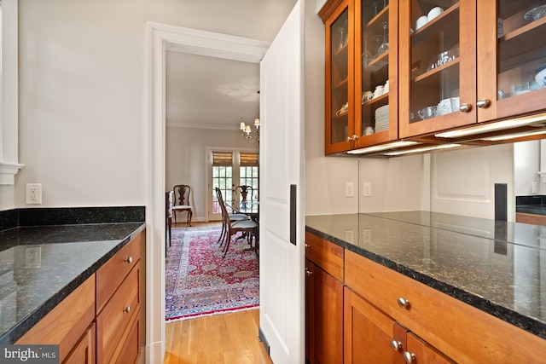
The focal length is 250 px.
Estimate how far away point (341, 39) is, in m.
1.663
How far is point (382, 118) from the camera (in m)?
1.339
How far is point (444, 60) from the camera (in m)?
1.035
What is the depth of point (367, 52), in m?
1.441
